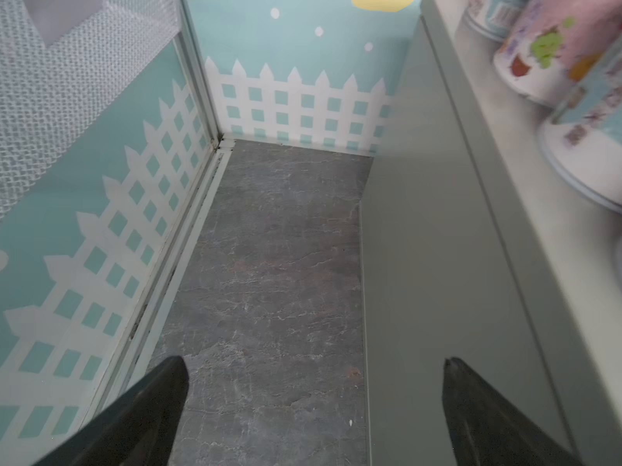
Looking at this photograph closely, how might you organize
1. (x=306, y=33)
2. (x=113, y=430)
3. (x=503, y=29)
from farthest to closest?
(x=306, y=33)
(x=503, y=29)
(x=113, y=430)

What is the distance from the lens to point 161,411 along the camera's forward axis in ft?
0.27

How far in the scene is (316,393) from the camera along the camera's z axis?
384 millimetres

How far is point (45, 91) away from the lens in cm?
14.2

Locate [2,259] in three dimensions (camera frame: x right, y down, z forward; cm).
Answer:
(-31.2, 2.5, 26.6)

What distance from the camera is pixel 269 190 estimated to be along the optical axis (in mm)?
564

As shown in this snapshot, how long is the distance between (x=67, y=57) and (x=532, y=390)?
0.28m

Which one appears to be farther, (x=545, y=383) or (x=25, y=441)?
(x=25, y=441)

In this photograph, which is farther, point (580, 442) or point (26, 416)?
point (26, 416)

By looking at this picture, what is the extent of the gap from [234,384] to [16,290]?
0.27 meters

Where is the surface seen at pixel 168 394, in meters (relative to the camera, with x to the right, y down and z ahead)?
(-0.046, 0.049, 0.087)

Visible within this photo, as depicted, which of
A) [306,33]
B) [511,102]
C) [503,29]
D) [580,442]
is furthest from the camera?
[306,33]

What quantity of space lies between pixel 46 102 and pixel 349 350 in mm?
416

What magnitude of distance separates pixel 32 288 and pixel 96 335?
13.7cm

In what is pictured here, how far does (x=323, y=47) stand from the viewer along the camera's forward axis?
49.2cm

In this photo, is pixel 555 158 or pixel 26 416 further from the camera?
pixel 26 416

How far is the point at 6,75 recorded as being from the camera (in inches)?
4.78

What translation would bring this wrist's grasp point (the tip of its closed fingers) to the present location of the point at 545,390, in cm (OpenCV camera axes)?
(9.2, 1.0, 0.8)

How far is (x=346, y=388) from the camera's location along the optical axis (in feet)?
1.27

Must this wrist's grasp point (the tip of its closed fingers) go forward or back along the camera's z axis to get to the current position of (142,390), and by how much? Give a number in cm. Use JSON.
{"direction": "back", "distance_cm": 1.9}

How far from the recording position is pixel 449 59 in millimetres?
200

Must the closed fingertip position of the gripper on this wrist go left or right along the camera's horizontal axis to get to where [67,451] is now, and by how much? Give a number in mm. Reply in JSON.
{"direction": "left", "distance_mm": 53}

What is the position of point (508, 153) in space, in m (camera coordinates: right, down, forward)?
(0.106, -0.040, 0.138)

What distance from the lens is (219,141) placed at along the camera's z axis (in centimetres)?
66.4

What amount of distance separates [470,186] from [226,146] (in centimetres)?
59.7

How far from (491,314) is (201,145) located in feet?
2.22

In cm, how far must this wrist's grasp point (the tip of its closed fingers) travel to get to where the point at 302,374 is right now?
33.4
